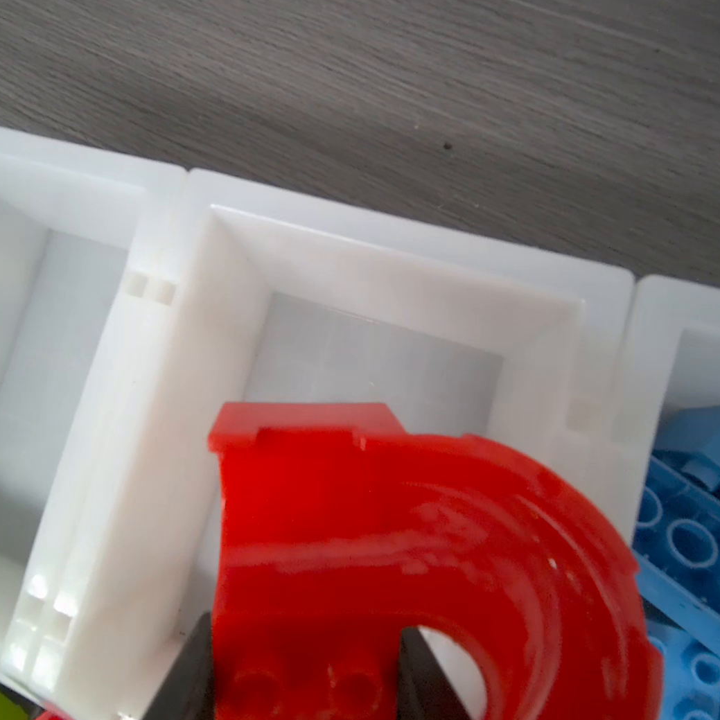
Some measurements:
To face the blue studded plastic brick located at [716, 443] head-on, the hand should translate 12.4 cm right and 0.6 cm up.
The distance between the lens and the blue studded plastic brick located at [716, 443] is 13.9 cm.
